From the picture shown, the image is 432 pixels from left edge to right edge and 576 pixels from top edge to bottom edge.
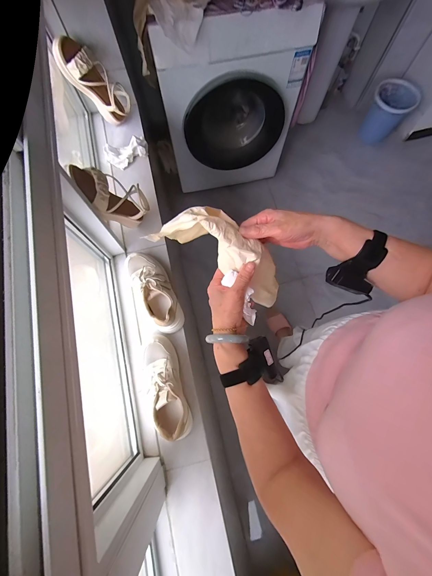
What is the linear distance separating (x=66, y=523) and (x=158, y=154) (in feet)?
5.419

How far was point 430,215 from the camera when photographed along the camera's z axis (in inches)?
65.05

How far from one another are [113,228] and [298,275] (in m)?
0.985

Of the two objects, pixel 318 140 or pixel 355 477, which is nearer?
pixel 355 477

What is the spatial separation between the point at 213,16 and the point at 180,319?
0.929 meters

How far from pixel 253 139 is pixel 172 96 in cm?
43.3

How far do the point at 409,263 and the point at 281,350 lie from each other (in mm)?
942

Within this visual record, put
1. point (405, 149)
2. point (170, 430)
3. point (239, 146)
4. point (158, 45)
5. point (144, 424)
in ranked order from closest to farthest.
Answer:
point (170, 430) < point (144, 424) < point (158, 45) < point (239, 146) < point (405, 149)

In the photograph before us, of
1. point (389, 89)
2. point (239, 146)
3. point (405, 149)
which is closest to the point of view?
point (239, 146)

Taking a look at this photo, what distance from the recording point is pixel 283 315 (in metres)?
1.383

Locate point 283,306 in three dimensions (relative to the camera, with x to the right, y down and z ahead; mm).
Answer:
(380, 103, 1412)

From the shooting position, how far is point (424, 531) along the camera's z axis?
0.161 m

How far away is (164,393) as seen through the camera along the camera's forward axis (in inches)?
22.91

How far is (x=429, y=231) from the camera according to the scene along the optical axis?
1642mm

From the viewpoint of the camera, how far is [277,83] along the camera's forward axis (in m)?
1.012

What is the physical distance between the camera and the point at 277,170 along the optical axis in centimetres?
162.7

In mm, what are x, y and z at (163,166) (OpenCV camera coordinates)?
(-322, -747, 1544)

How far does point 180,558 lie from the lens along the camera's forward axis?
0.576 metres

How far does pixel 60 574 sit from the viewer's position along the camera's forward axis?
231mm

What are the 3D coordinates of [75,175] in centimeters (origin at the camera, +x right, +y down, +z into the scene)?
(-32.6, -26.2, 58.3)

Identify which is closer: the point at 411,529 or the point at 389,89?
the point at 411,529

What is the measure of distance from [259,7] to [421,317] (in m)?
1.081

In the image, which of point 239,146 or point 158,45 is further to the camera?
point 239,146
